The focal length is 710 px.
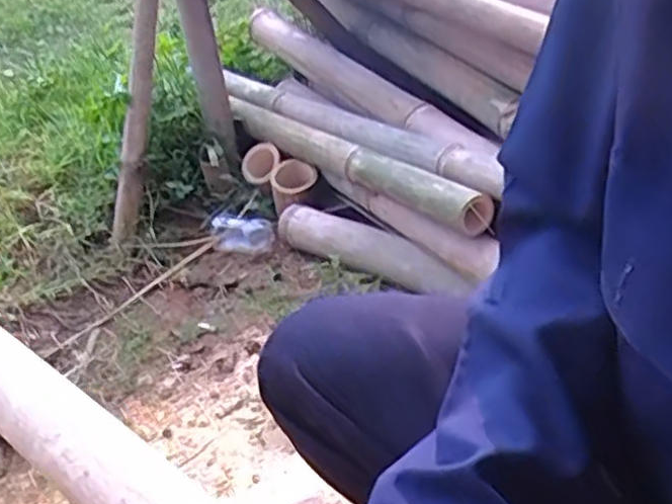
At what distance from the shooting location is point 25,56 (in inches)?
68.25

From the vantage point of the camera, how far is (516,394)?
320mm

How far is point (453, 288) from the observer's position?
3.226 feet

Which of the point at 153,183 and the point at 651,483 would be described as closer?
the point at 651,483

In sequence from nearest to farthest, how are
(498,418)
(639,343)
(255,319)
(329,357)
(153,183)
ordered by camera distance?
(639,343)
(498,418)
(329,357)
(255,319)
(153,183)

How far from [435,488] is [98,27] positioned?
1769 millimetres

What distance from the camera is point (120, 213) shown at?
114.9 centimetres

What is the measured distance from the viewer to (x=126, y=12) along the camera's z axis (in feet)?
6.49

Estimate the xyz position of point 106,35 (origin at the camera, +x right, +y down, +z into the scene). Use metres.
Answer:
(-0.556, -0.522, 1.724)

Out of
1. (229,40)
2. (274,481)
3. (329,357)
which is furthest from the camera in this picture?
(229,40)

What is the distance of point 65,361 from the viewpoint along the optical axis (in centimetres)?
98.3

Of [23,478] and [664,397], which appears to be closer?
[664,397]

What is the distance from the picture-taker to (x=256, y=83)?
137.5cm

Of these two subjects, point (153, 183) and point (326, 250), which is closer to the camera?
point (326, 250)

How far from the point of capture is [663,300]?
10.46 inches

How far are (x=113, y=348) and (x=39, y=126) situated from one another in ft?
1.95

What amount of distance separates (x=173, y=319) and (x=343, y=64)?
0.53 metres

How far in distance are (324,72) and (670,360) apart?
105.9 cm

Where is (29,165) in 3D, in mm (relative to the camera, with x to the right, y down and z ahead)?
(-567, -161, 1292)

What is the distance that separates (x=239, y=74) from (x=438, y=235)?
660 mm

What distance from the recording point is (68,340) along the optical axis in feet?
3.34

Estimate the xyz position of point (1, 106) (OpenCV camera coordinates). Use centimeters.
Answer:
(-69.6, -30.2, 145.5)

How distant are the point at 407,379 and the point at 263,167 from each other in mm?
803
